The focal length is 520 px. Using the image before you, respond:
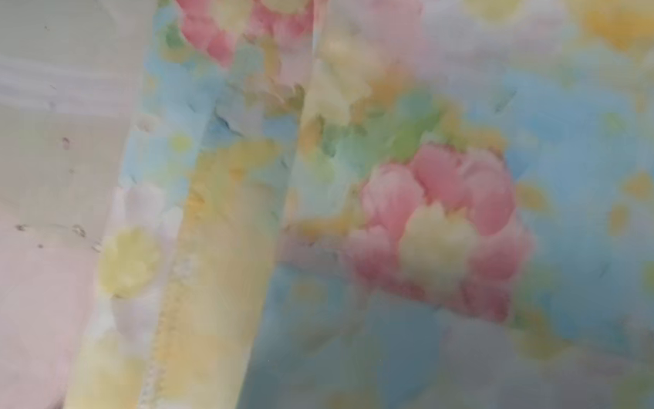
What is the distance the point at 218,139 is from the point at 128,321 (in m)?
0.07

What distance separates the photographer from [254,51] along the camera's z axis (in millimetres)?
204

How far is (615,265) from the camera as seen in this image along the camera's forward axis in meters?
0.17

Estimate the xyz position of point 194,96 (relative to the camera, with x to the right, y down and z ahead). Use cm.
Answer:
(-5.0, -3.9, 20.3)

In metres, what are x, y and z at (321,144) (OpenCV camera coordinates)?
(-0.001, -0.018, 0.174)

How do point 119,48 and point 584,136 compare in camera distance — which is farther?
point 119,48

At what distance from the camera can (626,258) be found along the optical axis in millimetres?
165

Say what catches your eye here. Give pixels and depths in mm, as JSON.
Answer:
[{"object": "floral skirt", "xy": [521, 198], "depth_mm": 169}]

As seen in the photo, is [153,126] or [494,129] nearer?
[494,129]

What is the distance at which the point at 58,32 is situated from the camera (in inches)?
8.69

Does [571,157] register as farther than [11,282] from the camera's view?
No

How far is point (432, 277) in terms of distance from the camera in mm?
162

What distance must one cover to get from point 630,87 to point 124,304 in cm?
19.6

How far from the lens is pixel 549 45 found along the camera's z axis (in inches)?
7.26

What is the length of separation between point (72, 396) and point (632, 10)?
24.3 cm

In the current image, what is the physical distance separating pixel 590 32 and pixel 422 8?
0.06 meters

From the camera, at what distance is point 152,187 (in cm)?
20.0

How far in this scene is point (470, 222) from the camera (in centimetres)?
16.7
